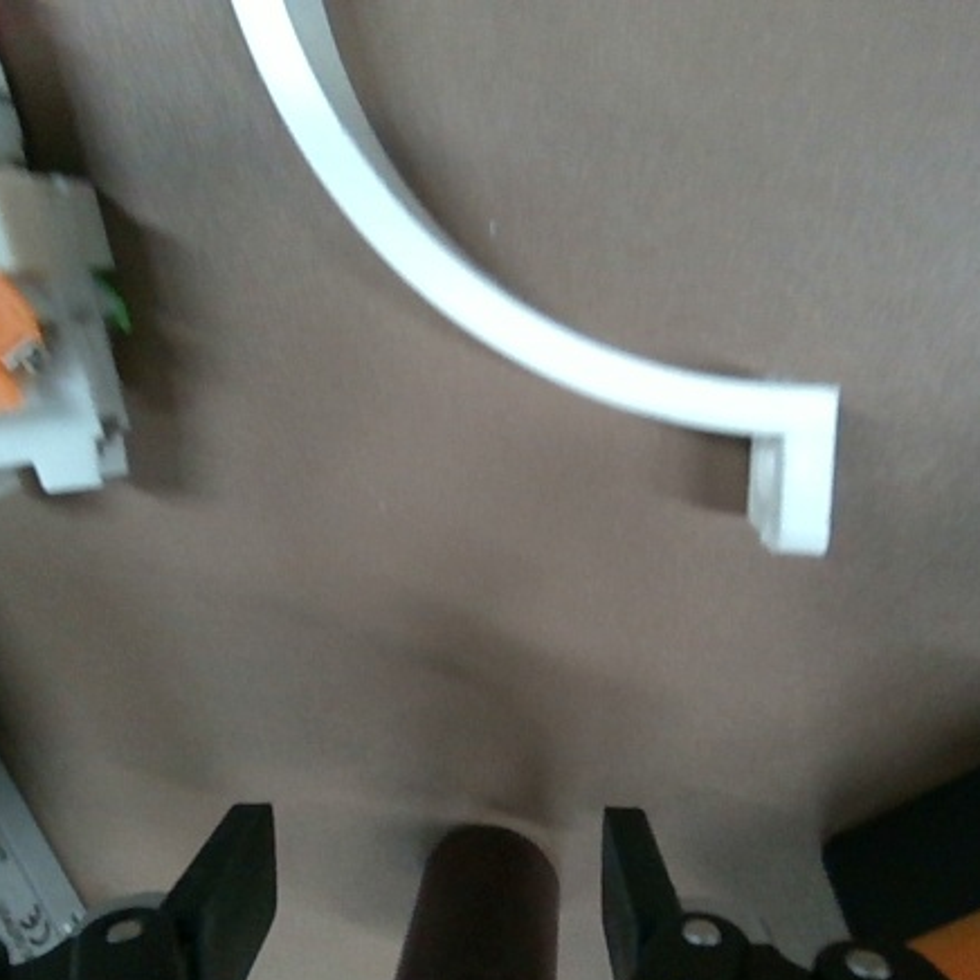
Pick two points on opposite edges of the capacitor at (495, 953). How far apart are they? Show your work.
Actual span ~ 2.6 cm
Edge pixels: (404, 950), (557, 956)
Span in the image = sqrt((557 - 404)**2 + (956 - 950)**2) = 153 px
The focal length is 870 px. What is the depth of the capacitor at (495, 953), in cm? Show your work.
Distance from the camera = focal length * actual span / span in the image = 870 * 2.6 / 153 = 14.8 cm
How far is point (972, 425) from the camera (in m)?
0.141
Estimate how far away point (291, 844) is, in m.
0.183
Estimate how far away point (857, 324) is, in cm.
13.9
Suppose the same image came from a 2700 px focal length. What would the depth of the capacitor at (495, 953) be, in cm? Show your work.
Distance from the camera = focal length * actual span / span in the image = 2700 * 2.6 / 153 = 45.9 cm
